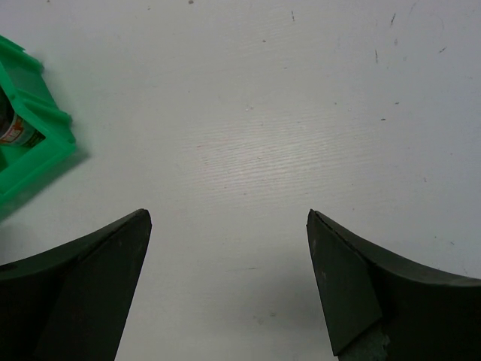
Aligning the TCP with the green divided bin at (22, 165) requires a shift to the left.
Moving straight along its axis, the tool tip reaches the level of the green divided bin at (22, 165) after 0.147 m.
